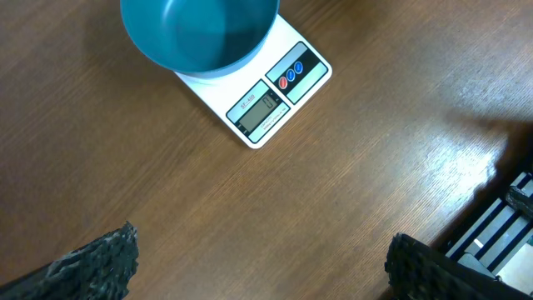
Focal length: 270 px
[INFO] gap fingertips the scale at (256, 96): 28 centimeters
